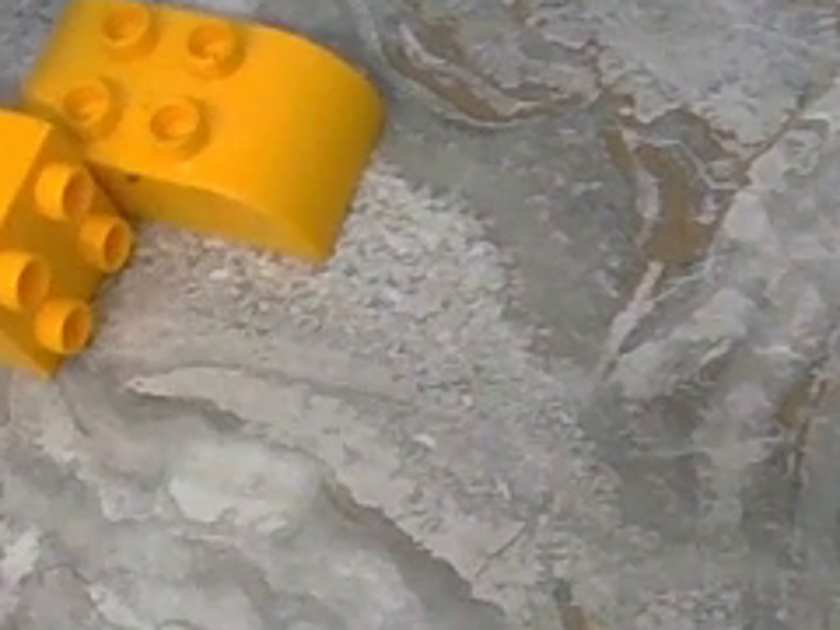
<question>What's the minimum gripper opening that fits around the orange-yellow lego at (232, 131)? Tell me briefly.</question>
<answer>It's about 3.5 centimeters across.</answer>
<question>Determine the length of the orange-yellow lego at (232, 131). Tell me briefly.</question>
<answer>It's 5.8 centimeters long.</answer>
